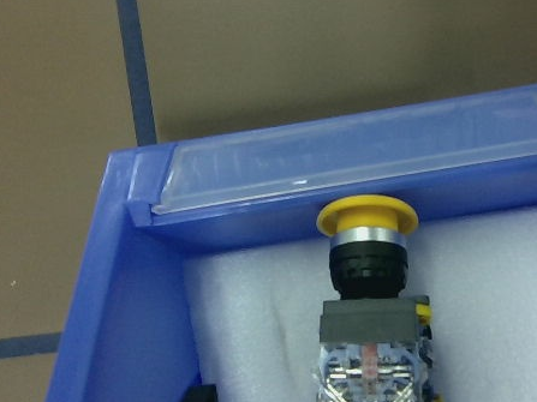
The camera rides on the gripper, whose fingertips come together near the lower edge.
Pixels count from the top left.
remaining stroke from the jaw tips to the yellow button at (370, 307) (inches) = 1.4
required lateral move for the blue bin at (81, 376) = left
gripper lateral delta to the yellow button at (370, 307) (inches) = left 0.1
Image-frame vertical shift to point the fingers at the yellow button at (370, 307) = up
